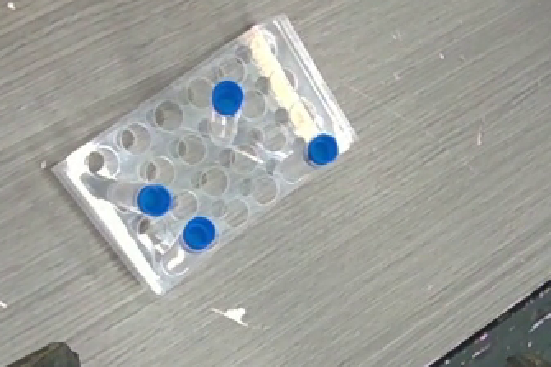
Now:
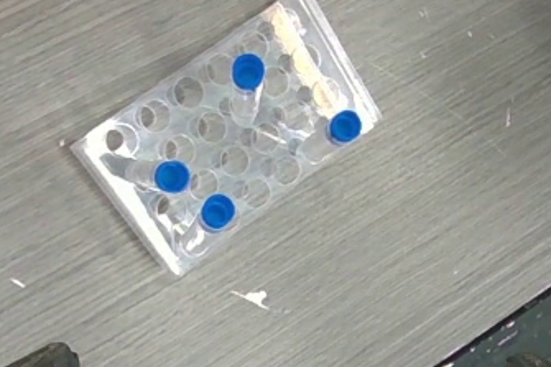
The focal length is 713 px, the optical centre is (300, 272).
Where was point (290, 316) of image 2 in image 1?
[269, 332]
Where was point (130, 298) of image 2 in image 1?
[112, 317]
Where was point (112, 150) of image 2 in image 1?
[93, 171]
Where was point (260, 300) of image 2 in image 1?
[239, 317]
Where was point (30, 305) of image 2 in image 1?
[12, 325]
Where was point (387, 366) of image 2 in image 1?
out of view
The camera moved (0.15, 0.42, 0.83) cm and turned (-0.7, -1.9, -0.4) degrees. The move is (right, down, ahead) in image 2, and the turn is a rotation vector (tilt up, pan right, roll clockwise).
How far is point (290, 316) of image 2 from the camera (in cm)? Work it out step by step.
Same point in image 1: (269, 332)
Lens distortion: small
Without the rotation = (269, 332) rotated by (0.7, 1.9, 0.4) degrees = (292, 323)
Parallax in y = 323 - 316 = 7 px, too small to triangulate
Depth ≈ 39.8 cm
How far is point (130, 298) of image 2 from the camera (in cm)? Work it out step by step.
Same point in image 1: (112, 317)
Lens distortion: small
Without the rotation = (112, 317) rotated by (0.7, 1.9, 0.4) degrees = (137, 307)
Parallax in y = 307 - 298 = 9 px, too small to triangulate
Depth ≈ 36.0 cm
